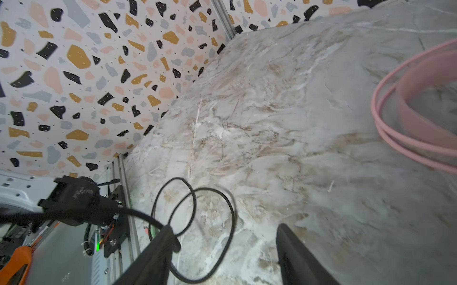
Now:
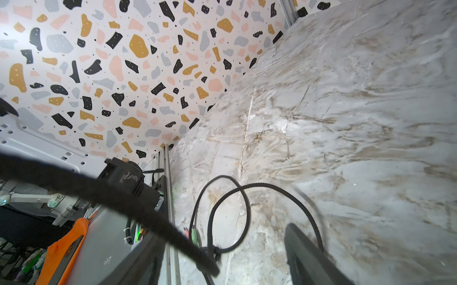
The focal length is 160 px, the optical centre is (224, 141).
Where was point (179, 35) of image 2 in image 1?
[124, 46]
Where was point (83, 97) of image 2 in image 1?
[12, 113]
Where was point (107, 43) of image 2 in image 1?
[38, 53]
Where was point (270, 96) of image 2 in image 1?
[213, 106]
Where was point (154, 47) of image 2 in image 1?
[97, 57]
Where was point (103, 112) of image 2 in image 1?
[41, 127]
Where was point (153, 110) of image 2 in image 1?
[102, 121]
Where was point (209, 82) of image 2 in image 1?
[160, 90]
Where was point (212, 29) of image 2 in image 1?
[158, 41]
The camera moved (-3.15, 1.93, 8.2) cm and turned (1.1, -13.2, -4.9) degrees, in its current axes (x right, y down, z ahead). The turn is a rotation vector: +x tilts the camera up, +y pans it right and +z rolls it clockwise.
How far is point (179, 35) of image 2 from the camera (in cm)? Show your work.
Match in image 1: (124, 46)
Lens distortion: small, but non-square pixels can throw off triangulation
Depth ≈ 58.0 cm
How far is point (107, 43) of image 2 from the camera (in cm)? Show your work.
Match in image 1: (38, 53)
Lens distortion: small, but non-square pixels can throw off triangulation
Depth ≈ 52.3 cm
